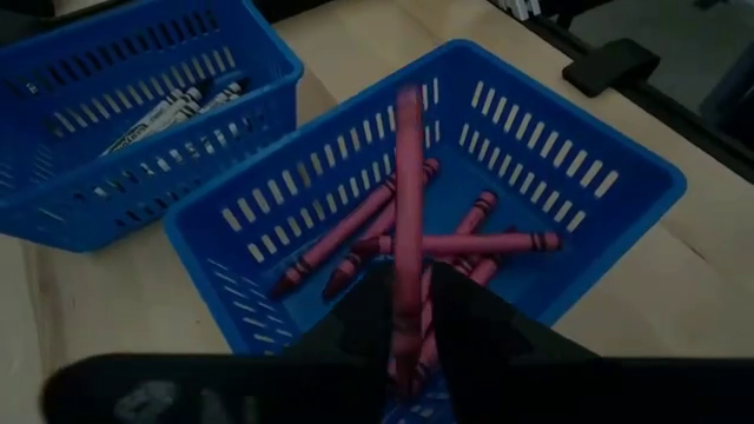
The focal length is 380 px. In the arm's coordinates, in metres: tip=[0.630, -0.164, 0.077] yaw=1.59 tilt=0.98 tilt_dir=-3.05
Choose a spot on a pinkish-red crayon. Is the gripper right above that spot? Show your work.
Pinkish-red crayon: pixel (349, 266)
Spot straight below the gripper: (420, 347)
Error right in the image ≈ -0.029 m
Error up in the image ≈ 0.032 m
Image right, in the arm's axes = (cos(yaw), sin(yaw)) = (cos(1.59), sin(1.59)) = (-0.019, 1.000)
Image up, in the arm's axes = (-sin(yaw), cos(yaw)) = (-1.000, -0.019)
Move = error right × image right + error up × image up = -0.029 × (-0.019, 1.000) + 0.032 × (-1.000, -0.019) = (-0.031, -0.030) m
Target = tip + move = (0.630, -0.164) + (-0.031, -0.030) = (0.599, -0.194) m
Length of the move = √((-0.031)² + (-0.030)²) = 0.043 m
Lined up (within 0.02 m)? 0.043 ≥ 0.02, so no
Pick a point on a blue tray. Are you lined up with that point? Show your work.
Blue tray: pixel (556, 190)
Spot straight below the gripper: (420, 347)
Error right in the image ≈ 0.066 m
Error up in the image ≈ 0.062 m
Image right, in the arm's axes = (cos(yaw), sin(yaw)) = (cos(1.59), sin(1.59)) = (-0.019, 1.000)
Image up, in the arm's axes = (-sin(yaw), cos(yaw)) = (-1.000, -0.019)
Move = error right × image right + error up × image up = 0.066 × (-0.019, 1.000) + 0.062 × (-1.000, -0.019) = (-0.063, 0.065) m
Target = tip + move = (0.630, -0.164) + (-0.063, 0.065) = (0.567, -0.099) m
Length of the move = √((-0.063)² + 0.065²) = 0.091 m
Lined up (within 0.02 m)? 0.091 ≥ 0.02, so no
